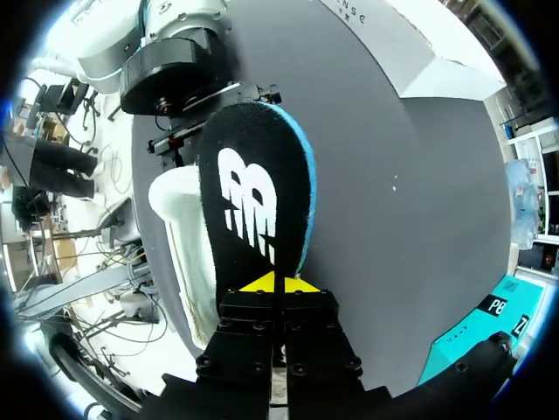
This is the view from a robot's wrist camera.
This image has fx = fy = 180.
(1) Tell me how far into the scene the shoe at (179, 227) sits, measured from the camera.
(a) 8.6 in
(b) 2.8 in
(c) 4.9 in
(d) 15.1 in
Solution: (c) 4.9 in
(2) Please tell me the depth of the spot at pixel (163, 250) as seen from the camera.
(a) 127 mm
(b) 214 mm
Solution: (b) 214 mm
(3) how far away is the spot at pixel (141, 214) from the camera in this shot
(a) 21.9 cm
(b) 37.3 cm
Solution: (a) 21.9 cm
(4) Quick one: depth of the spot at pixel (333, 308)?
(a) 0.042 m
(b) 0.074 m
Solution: (b) 0.074 m
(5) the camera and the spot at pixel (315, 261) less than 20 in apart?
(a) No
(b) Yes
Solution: (b) Yes
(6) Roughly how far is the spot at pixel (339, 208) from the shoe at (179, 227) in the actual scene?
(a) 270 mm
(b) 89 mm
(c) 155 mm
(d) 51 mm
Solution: (c) 155 mm
